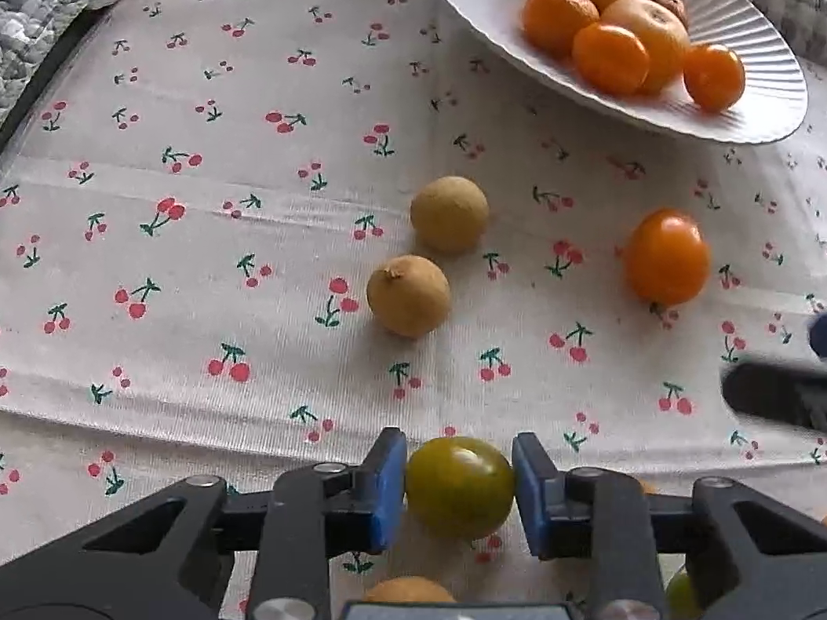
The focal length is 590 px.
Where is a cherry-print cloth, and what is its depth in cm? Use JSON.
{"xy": [201, 211], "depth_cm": 20.1}
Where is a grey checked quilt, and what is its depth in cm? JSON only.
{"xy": [5, 32], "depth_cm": 17.7}
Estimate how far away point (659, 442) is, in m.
0.189
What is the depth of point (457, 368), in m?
0.189
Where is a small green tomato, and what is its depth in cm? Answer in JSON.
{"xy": [460, 483], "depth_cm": 13.8}
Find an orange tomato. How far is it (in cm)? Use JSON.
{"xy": [666, 256], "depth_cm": 20.3}
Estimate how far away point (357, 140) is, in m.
0.231
